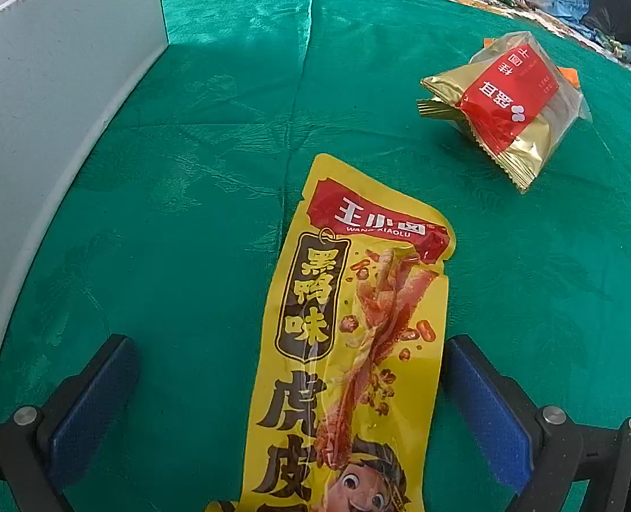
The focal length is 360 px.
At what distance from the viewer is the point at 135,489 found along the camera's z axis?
83mm

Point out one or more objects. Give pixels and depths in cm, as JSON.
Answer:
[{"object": "flat yellow chicken-feet packet", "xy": [341, 389], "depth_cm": 9.3}]

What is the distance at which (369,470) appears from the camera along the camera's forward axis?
82 millimetres

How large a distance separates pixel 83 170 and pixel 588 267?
0.27 metres

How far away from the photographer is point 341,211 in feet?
0.43

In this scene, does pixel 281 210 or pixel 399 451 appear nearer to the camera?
pixel 399 451

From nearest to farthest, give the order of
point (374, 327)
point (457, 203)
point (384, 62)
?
point (374, 327) → point (457, 203) → point (384, 62)

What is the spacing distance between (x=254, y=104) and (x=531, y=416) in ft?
0.64

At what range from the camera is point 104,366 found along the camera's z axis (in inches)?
3.33

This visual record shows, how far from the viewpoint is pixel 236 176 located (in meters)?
0.15

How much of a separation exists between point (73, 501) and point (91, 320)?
0.07 m

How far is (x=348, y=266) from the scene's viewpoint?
0.377 ft

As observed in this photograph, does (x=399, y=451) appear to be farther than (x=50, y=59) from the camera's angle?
No

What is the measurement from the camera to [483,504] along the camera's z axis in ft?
0.28

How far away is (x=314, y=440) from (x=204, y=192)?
11.1 cm

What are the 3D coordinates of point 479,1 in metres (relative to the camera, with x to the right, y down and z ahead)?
(0.432, -0.626, 0.649)

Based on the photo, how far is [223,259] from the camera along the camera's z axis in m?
0.13

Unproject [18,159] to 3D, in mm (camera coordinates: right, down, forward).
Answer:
(-124, -39, 106)
